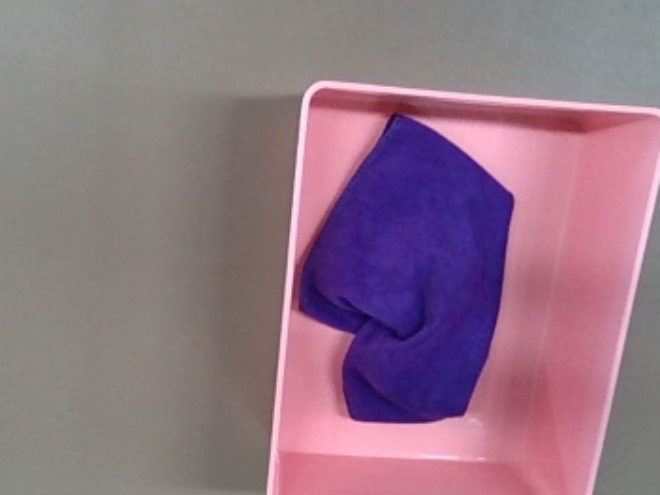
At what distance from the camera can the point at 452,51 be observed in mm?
568

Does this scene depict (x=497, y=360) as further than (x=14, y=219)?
Yes

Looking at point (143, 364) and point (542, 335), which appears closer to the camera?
point (143, 364)

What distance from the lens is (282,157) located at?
0.568 m

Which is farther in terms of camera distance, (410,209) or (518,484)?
(518,484)

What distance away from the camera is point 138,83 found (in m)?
0.540

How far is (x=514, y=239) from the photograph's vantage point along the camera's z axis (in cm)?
60.8

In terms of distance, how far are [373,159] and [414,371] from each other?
0.561 feet

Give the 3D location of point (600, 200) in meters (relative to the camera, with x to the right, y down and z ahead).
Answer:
(0.200, -0.035, 0.568)

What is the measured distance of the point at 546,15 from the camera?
1.873ft

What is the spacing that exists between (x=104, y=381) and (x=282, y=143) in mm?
244

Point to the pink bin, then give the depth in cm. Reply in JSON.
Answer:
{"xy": [604, 347], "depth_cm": 55.2}

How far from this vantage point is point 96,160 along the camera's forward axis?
547 millimetres

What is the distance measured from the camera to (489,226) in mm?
590

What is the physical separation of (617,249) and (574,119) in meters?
0.106

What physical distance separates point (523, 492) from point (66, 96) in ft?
1.585

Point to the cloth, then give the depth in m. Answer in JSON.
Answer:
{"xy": [407, 273], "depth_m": 0.572}

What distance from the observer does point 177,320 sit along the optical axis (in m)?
0.584

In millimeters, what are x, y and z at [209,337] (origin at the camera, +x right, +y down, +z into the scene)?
(-100, 74, 591)
